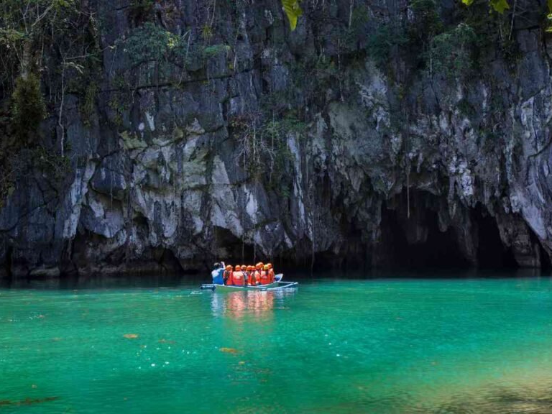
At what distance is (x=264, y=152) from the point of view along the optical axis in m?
25.9

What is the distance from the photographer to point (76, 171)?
2544 centimetres

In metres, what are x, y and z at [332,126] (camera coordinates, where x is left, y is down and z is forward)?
(-2.27, -3.22, 26.88)

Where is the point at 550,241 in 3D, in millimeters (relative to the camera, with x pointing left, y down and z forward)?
(-10728, 1360, 26004)

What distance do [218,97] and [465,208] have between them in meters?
11.2

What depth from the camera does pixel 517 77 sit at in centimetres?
2582

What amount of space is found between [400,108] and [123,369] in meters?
19.9

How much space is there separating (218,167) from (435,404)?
20.1 meters

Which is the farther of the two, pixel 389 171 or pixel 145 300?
pixel 389 171

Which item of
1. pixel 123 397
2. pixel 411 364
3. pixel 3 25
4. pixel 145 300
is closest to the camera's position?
pixel 123 397

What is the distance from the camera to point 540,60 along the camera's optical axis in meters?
25.6

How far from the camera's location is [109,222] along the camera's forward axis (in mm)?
26305

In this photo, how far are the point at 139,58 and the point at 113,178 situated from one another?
465 centimetres

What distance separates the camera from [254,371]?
850 centimetres

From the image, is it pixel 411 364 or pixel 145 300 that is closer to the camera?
pixel 411 364

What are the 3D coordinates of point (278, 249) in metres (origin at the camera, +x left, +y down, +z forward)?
(-0.10, 1.75, 27.34)

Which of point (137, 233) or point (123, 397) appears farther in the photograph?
point (137, 233)

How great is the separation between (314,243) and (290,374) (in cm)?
1915

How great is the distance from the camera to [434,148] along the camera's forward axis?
26281mm

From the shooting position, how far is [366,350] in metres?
9.92

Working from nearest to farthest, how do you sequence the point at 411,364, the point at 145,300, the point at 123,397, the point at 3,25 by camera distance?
the point at 123,397 → the point at 411,364 → the point at 145,300 → the point at 3,25

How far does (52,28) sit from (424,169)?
15.0 m

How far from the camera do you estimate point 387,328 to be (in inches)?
475
